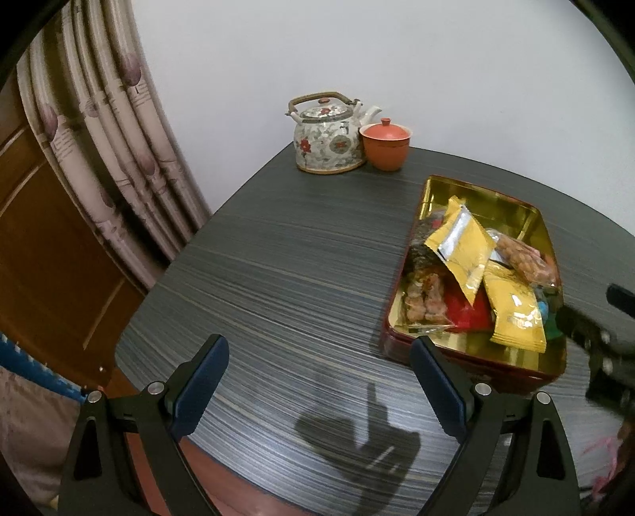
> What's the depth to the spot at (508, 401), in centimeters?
Approx. 5.5 centimeters.
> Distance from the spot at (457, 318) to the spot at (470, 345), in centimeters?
Approx. 3.0 centimeters.
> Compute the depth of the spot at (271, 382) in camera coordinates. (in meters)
Approx. 0.195 meters.
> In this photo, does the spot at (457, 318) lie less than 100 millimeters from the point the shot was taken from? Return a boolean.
False
